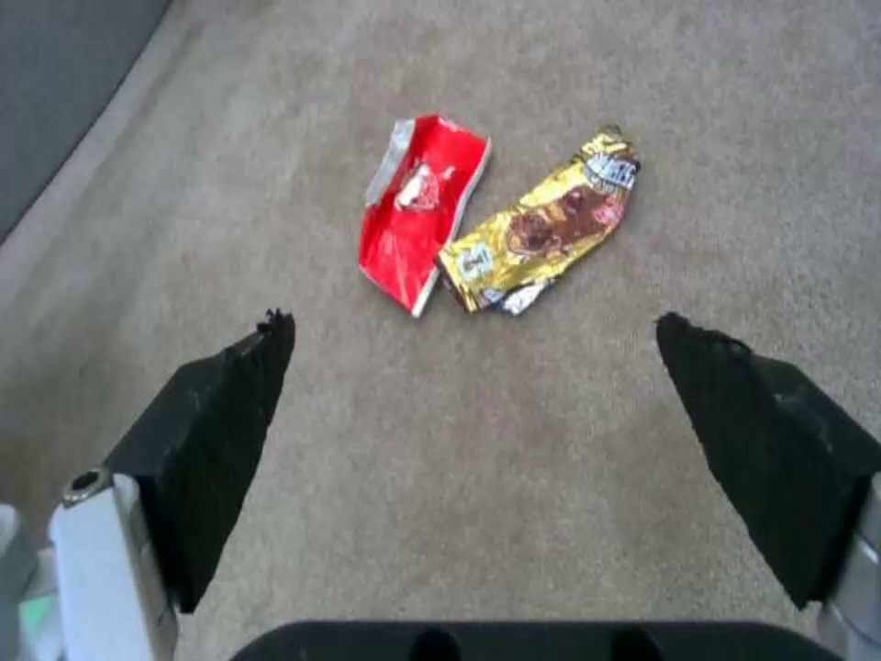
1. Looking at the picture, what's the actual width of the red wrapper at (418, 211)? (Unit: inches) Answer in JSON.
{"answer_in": 3.3}
